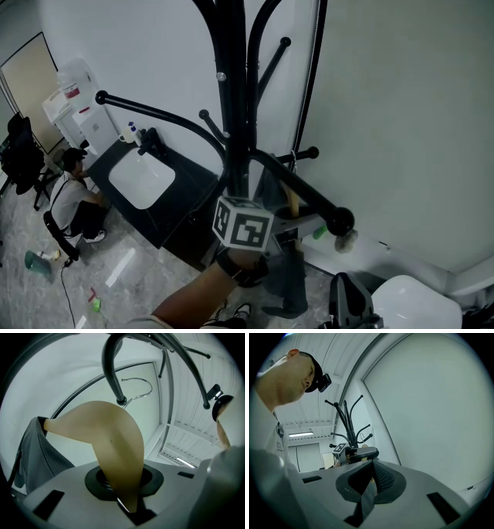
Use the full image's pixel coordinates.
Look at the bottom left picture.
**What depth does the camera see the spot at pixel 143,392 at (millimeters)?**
650 millimeters

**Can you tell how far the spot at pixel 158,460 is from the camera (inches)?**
133.8 inches

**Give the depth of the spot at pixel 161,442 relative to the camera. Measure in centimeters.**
214.7 centimeters

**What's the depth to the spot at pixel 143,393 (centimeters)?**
65.7 centimeters

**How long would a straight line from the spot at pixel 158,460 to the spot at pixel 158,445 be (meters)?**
2.184 meters

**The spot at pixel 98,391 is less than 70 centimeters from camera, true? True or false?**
True

